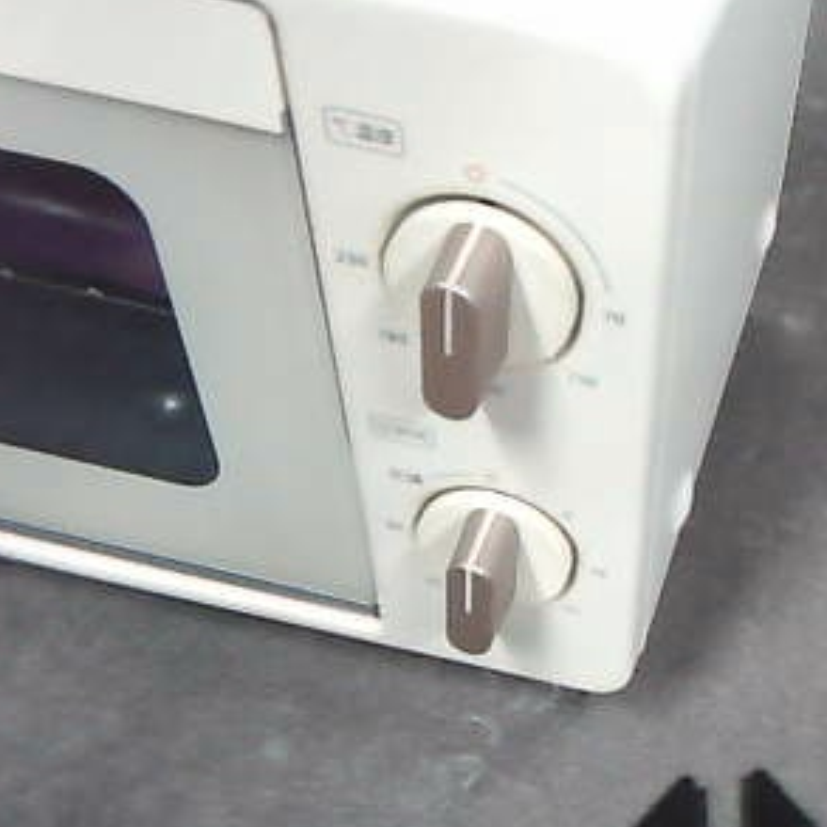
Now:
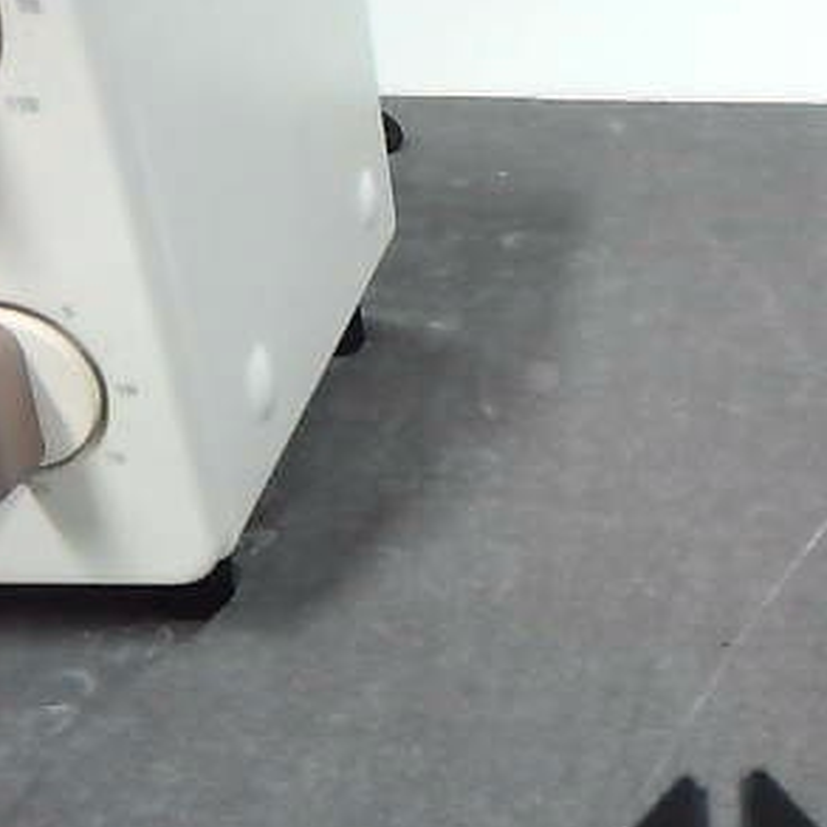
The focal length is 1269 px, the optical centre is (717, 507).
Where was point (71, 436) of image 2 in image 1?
[540, 592]
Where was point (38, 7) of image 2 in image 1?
[622, 320]
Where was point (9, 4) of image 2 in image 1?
[595, 310]
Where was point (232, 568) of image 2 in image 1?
hidden
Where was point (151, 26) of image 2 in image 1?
[692, 278]
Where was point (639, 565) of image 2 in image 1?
out of view
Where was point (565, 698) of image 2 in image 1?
out of view
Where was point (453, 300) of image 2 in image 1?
[806, 286]
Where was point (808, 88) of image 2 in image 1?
out of view
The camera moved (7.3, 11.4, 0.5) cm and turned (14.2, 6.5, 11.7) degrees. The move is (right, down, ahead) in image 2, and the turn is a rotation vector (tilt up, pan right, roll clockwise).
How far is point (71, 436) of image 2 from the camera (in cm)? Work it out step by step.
Match in image 1: (540, 592)
Lens distortion: small
Corrected for the turn = (540, 592) rotated by (-14.2, -6.5, -11.7) degrees = (433, 977)
Disparity in y = 977 − 436 = 541 px
Pixels from centre = 977 − 507 = 470 px
Depth = (focal length × move down − pixels from centre × move ahead) ÷ disparity = (1269 × 11.4 − 470 × 0.5) ÷ 541 = (14466.6 − 235) ÷ 541 = 14231.6 ÷ 541 = 26.3 cm
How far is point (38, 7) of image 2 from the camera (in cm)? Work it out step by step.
Match in image 1: (622, 320)
Lens distortion: small
Corrected for the turn = (622, 320) rotated by (-14.2, -6.5, -11.7) degrees = (472, 672)
Disparity in y = 672 − 7 = 665 px
Pixels from centre = 672 − 507 = 165 px
Depth = (focal length × move down − pixels from centre × move ahead) ÷ disparity = (1269 × 11.4 − 165 × 0.5) ÷ 665 = (14466.6 − 82.5) ÷ 665 = 14384.1 ÷ 665 = 21.6 cm
